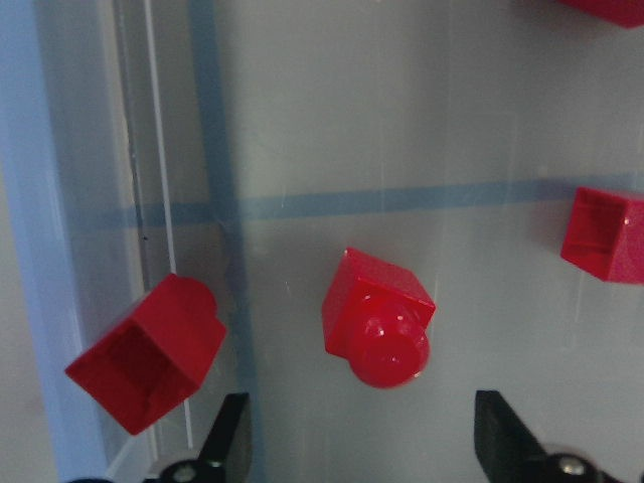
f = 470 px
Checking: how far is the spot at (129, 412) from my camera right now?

The depth is 14.9 centimeters.

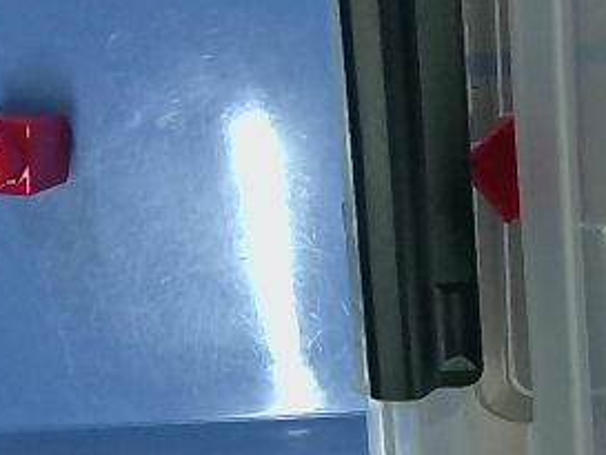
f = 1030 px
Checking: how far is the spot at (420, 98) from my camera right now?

The depth is 27.3 centimeters.

